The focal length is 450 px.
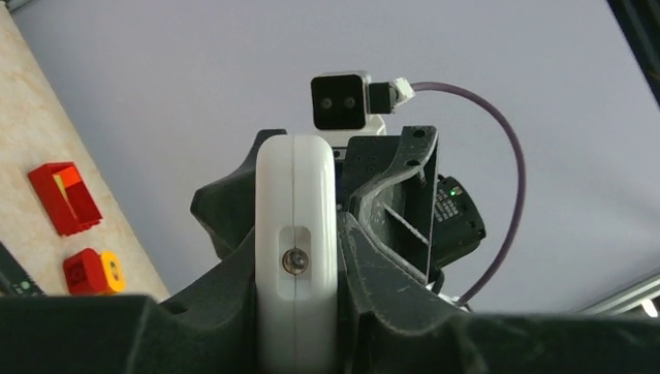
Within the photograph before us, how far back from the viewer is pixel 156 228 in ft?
2.759

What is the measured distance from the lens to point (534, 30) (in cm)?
80.3

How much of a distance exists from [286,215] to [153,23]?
0.828 m

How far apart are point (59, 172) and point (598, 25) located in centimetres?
92.5

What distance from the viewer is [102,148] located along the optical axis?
2.686 ft

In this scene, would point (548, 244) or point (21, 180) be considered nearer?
point (21, 180)

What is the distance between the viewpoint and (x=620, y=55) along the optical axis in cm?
81.0

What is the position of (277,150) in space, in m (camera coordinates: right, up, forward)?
(-0.011, 0.008, 0.096)

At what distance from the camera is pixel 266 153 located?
0.314 feet

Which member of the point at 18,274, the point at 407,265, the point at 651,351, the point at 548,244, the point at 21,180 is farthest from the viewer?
the point at 548,244

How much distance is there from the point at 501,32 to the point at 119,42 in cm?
70.1

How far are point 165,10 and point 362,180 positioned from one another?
2.242 feet

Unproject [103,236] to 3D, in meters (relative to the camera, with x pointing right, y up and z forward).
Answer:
(-0.358, -0.077, 0.690)

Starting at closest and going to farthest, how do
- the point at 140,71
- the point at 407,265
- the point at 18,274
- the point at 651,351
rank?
1. the point at 651,351
2. the point at 407,265
3. the point at 18,274
4. the point at 140,71

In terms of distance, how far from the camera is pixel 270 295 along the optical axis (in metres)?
0.090

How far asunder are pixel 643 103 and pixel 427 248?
31.13 inches

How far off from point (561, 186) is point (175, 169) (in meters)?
0.720

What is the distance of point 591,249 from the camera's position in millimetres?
861

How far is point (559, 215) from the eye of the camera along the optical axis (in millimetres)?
851

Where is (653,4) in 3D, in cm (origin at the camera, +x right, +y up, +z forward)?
(155.9, 88.1, 216.9)

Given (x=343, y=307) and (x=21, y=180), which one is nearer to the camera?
(x=343, y=307)

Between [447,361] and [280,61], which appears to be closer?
[447,361]

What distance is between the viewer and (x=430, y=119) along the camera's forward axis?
0.819 meters
